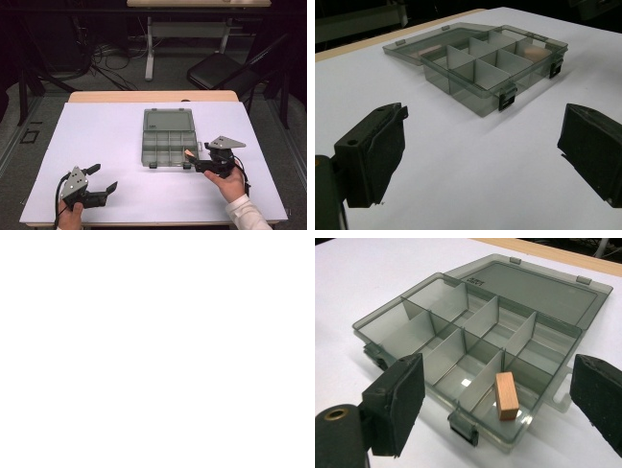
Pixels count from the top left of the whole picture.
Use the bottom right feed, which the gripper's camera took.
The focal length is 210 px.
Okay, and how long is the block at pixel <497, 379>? I'd put the block at pixel <497, 379> at 4.1 cm.
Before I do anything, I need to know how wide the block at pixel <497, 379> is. Probably around 1.7 cm.
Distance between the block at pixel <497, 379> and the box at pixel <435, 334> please Best guess: 10.7 cm.
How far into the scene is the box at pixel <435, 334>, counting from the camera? I'd say 25.1 cm.
